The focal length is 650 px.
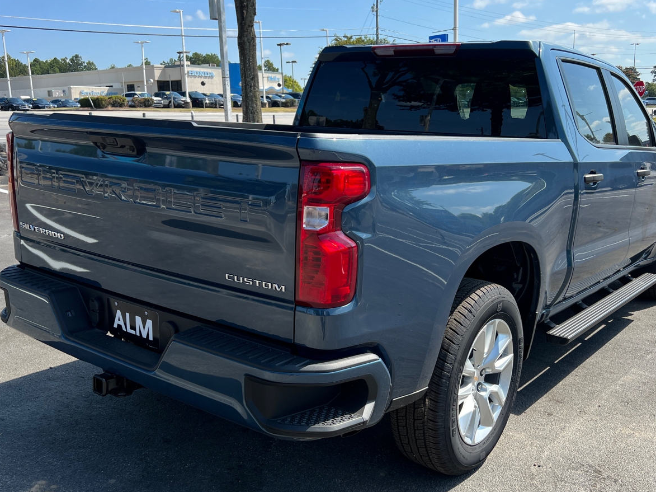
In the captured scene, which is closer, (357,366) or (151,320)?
(357,366)

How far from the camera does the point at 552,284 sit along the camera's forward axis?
3469 mm

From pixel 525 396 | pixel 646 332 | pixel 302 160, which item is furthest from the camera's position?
pixel 646 332

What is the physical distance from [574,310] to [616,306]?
64 centimetres

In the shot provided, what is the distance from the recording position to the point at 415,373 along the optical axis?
8.12 ft

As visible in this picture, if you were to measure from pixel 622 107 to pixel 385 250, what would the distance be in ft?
10.2

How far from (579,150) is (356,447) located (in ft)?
6.60

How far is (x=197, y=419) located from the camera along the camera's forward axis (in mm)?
3504

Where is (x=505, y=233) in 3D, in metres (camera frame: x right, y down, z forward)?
(0.79, -0.05, 2.87)

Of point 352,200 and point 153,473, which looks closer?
point 352,200

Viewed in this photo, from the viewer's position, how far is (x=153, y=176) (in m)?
2.50

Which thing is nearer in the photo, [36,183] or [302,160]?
[302,160]

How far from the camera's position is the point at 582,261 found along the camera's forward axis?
3.77m

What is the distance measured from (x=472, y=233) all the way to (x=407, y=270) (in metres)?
0.45

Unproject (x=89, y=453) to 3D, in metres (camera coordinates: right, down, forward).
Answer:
(-1.15, 1.00, 3.14)

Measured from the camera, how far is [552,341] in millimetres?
4748

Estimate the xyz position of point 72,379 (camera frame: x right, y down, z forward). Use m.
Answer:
(-1.57, 0.82, 4.03)

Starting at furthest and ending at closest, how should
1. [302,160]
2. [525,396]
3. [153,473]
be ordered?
[525,396] > [153,473] > [302,160]

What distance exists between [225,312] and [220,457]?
3.51 feet

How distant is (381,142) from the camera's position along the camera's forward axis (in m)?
2.24

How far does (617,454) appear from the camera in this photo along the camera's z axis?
125 inches

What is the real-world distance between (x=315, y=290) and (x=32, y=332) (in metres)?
1.68

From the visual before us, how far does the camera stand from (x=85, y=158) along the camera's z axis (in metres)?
2.79
